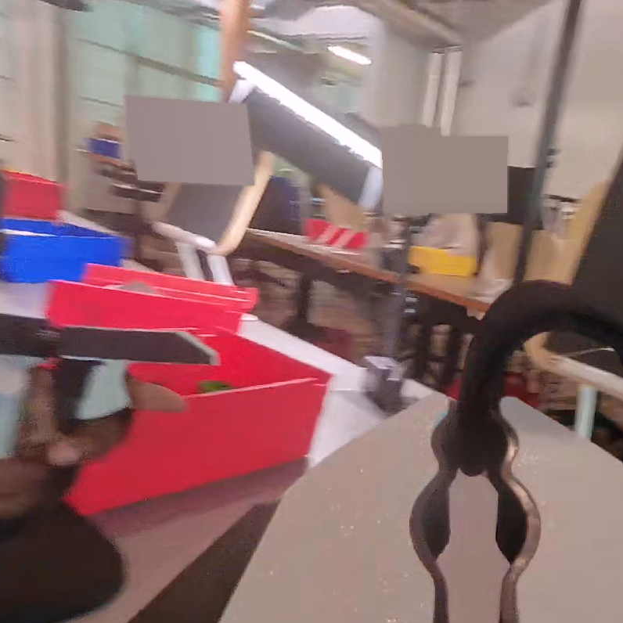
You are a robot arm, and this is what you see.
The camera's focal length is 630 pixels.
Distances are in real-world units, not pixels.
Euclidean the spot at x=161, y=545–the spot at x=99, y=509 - 7.3 centimetres
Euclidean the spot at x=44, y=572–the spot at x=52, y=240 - 122.5 centimetres
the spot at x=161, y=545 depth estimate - 54.0 centimetres
